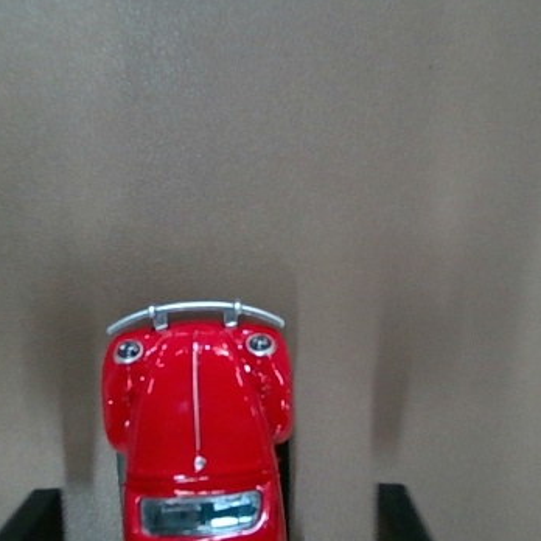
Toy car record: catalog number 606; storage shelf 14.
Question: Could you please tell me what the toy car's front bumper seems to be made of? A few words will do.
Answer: Metal or chrome-coated plastic

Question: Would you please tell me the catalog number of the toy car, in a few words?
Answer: Catalog number 606

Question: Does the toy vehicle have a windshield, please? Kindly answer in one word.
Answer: Yes

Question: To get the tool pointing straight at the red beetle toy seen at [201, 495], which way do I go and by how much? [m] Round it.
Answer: left by 0.00 metres, up by 0.02 metres

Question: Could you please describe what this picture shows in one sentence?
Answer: A shiny red toy car with a silver bumper sits on a plain grayish-brown surface, with two dark gripper tips visible at the bottom edge.

